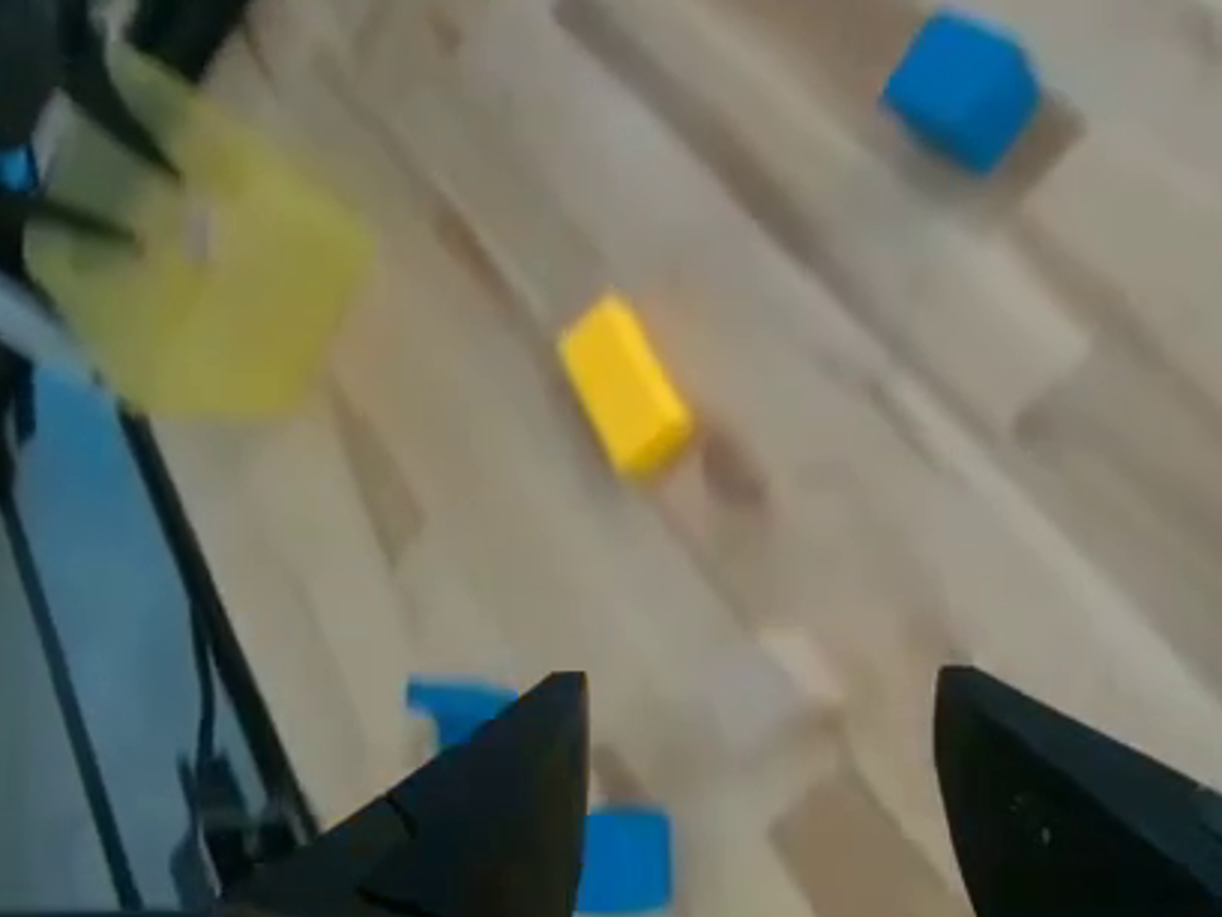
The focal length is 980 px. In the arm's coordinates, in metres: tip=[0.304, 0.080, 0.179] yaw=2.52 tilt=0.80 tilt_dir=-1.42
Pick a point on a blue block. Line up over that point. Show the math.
Blue block: at (965, 88)
Where the gripper would land: (1133, 713)
Offset right in the image ≈ -0.024 m
Offset up in the image ≈ 0.176 m
Image right, in the arm's axes = (cos(yaw), sin(yaw)) = (cos(2.52), sin(2.52)) = (-0.813, 0.582)
Image up, in the arm's axes = (-sin(yaw), cos(yaw)) = (-0.582, -0.813)
Move = offset right * image right + offset up * image up = -0.024 * (-0.813, 0.582) + 0.176 * (-0.582, -0.813) = (-0.083, -0.157) m
Goal = tip + move = (0.304, 0.080) + (-0.083, -0.157) = (0.221, -0.077) m
Length of the move = sqrt((-0.083)^2 + (-0.157)^2) = 0.178 m
Lined up before the move (within 0.02 m)? 0.178 >= 0.02, so no
